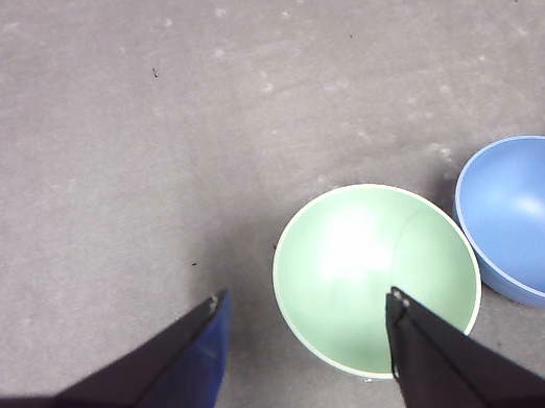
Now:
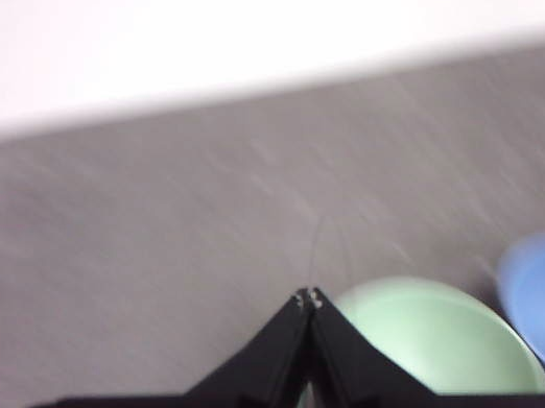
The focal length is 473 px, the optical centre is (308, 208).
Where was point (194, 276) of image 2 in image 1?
[153, 159]
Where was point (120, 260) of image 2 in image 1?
[71, 140]
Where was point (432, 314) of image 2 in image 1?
[390, 212]
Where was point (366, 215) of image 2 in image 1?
[331, 92]
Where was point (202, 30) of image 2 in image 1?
out of view
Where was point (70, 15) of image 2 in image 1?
out of view
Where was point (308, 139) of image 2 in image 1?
out of view
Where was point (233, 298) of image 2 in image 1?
[196, 185]
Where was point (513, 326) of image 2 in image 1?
[463, 227]
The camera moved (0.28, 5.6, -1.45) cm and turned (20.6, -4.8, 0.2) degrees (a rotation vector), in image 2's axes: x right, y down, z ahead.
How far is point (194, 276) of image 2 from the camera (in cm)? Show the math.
Match in image 1: (153, 159)
Lens distortion: small
With the camera's turn undone = (153, 159) rotated by (-20.6, 4.8, -0.2) degrees = (193, 332)
Shift in y = 332 − 276 = 56 px
Pixels from centre = 332 − 208 = 124 px
Depth = (focal length × move down − pixels from centre × move ahead) ÷ shift = (473 × 5.6 − 124 × (-1.45)) ÷ 56 = (2648.8 − (-179.8)) ÷ 56 = 2828.6 ÷ 56 = 50.5 cm
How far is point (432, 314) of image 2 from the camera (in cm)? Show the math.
Match in image 1: (390, 212)
Lens distortion: small
With the camera's turn undone = (390, 212) rotated by (-20.6, 4.8, -0.2) degrees = (440, 392)
Shift in y = 392 − 314 = 78 px
Pixels from centre = 392 − 208 = 184 px
Depth = (focal length × move down − pixels from centre × move ahead) ÷ shift = (473 × 5.6 − 184 × (-1.45)) ÷ 78 = (2648.8 − (-266.8)) ÷ 78 = 2915.6 ÷ 78 = 37.4 cm
